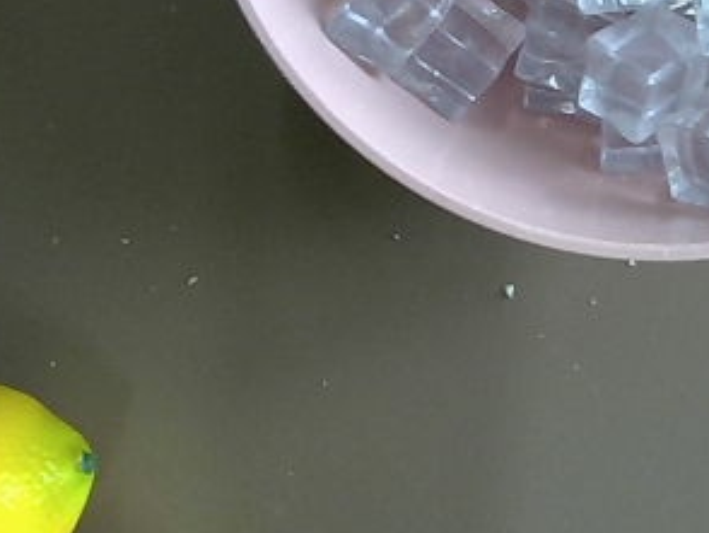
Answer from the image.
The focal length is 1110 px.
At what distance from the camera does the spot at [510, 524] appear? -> 13.9 inches.
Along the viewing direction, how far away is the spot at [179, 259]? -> 14.3 inches.
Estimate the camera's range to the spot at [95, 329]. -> 14.7 inches.
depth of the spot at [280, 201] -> 13.8 inches.
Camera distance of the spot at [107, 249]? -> 14.5 inches.
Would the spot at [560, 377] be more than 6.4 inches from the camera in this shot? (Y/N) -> Y.
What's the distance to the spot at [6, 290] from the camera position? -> 14.9 inches.
